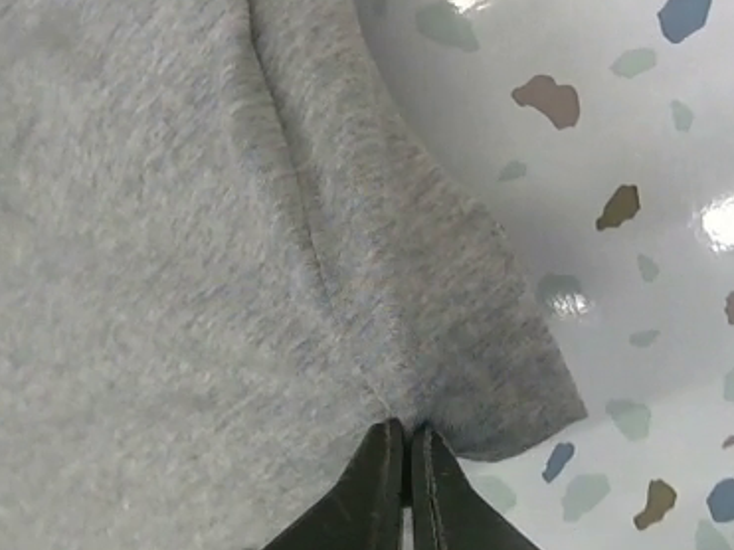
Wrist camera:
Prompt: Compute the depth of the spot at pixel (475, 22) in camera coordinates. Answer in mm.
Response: 221

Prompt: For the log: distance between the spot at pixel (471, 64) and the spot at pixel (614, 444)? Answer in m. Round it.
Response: 0.12

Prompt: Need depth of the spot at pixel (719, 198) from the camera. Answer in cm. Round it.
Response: 21

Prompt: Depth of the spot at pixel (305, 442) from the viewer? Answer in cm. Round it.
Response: 25

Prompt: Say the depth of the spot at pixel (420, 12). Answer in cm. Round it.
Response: 22

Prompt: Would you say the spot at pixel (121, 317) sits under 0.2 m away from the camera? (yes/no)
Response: no

